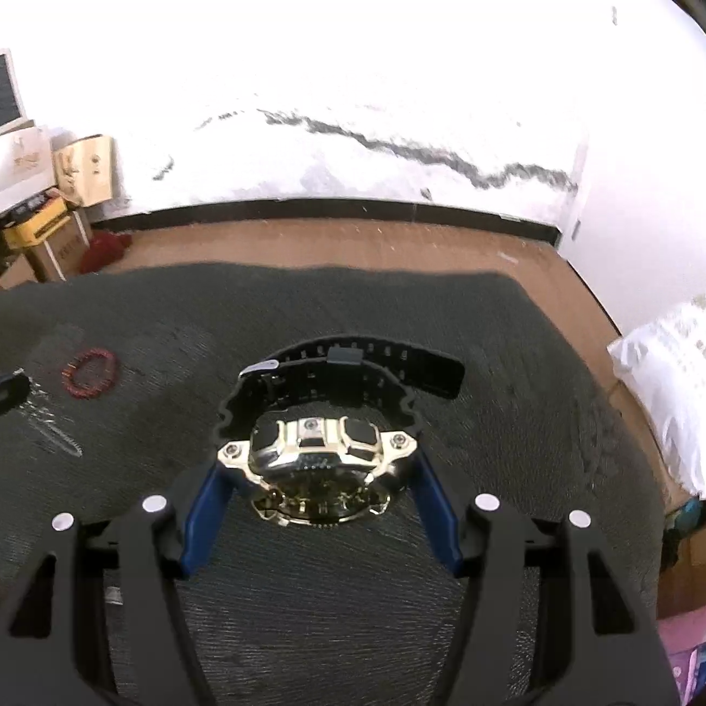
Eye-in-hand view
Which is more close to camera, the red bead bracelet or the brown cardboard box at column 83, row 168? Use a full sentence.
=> In this photo, of the red bead bracelet and the brown cardboard box at column 83, row 168, the one closer to the camera is the red bead bracelet.
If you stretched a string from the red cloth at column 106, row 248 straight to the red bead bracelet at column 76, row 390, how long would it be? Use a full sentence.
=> distance from the red cloth at column 106, row 248 to the red bead bracelet at column 76, row 390 is roughly 1343mm
